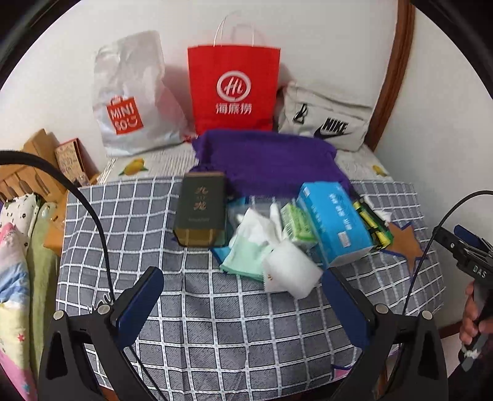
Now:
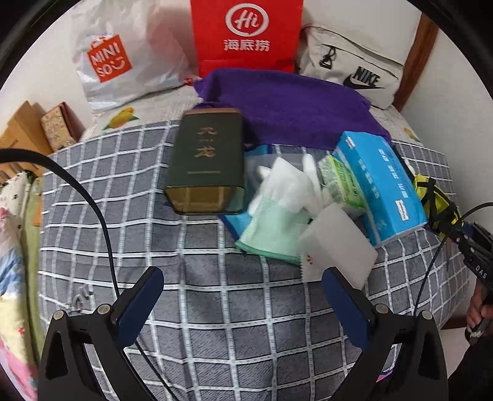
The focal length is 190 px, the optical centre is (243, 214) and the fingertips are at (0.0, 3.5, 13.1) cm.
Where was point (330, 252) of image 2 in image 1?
[283, 273]
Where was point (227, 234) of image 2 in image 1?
[214, 260]
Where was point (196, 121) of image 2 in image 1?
[194, 182]
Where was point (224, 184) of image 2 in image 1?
[213, 227]
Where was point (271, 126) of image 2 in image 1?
[248, 182]
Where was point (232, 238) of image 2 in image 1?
[217, 263]
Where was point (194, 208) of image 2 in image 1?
[192, 243]
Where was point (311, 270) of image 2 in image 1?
[271, 285]
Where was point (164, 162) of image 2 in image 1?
[170, 209]
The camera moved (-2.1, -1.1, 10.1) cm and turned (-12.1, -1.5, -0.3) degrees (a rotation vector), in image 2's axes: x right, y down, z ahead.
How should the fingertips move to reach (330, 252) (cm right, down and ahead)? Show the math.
Same point in image 1: (283, 273)
Lens distortion: too large to triangulate
Depth ≈ 15.7 cm
Right of the camera ≈ 7.9 cm
Down from the camera ≈ 3.5 cm
From the fingertips = (right, down, depth) − fingertips = (7.9, 3.5, 15.7) − (0.0, 3.5, 13.1) = (7.9, 0.0, 2.6) cm
Between the fingers? no
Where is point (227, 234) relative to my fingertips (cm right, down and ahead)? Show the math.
Same point in image 1: (214, 260)
Lens distortion: too large to triangulate
Depth ≈ 20.3 cm
Right of the camera = (x − centre x) × depth / focal length = (227 − 243) × 20.3 / 190 = -1.7 cm
Down from the camera = (y − centre y) × depth / focal length = (234 − 214) × 20.3 / 190 = 2.1 cm
From the fingertips = (right, down, depth) − fingertips = (-1.7, 2.1, 20.3) − (0.0, 3.5, 13.1) = (-1.7, -1.4, 7.2) cm
Between the fingers? no
